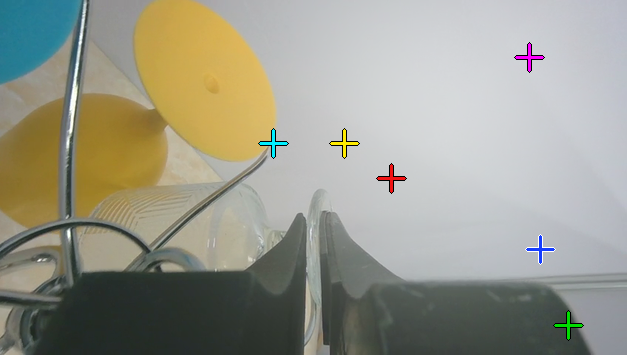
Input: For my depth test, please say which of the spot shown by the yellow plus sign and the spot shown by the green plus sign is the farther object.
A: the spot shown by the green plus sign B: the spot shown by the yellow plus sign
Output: B
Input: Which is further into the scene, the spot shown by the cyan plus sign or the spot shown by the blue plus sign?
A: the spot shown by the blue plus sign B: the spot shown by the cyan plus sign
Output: A
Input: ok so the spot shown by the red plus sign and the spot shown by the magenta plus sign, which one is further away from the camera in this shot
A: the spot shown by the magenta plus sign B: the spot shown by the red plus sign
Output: B
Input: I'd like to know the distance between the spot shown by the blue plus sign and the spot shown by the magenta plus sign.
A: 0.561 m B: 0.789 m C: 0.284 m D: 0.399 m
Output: A
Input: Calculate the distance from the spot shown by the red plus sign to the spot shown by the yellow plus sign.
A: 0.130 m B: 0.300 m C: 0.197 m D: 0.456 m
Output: A
